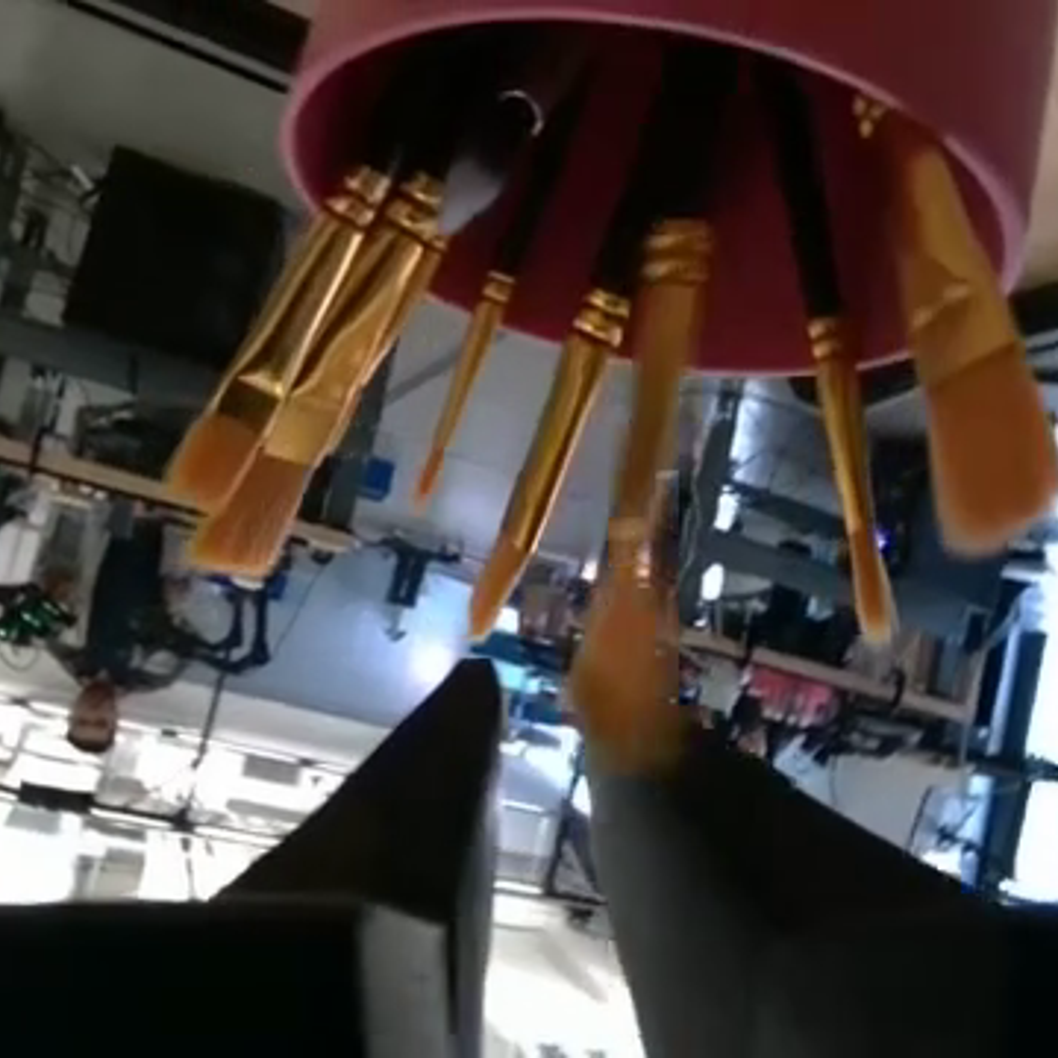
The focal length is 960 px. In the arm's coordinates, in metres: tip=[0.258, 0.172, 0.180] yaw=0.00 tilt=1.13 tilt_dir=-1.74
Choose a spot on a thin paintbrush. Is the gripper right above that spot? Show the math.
Thin paintbrush: at (792, 119)
Where the gripper would land: (677, 291)
Error right in the image ~ 0.006 m
Error up in the image ~ 0.009 m
Image right, in the arm's axes = (cos(yaw), sin(yaw)) = (cos(0.00), sin(0.00)) = (1.000, 0.000)
Image up, in the arm's axes = (-sin(yaw), cos(yaw)) = (0.000, 1.000)
Move = error right * image right + error up * image up = 0.006 * (1.000, 0.000) + 0.009 * (0.000, 1.000) = (0.006, 0.009) m
Goal = tip + move = (0.258, 0.172) + (0.006, 0.009) = (0.264, 0.181) m
Distance to move = sqrt(0.006**2 + 0.009**2) = 0.011 m
Lined up (within 0.02 m)? 0.011 < 0.02, so yes
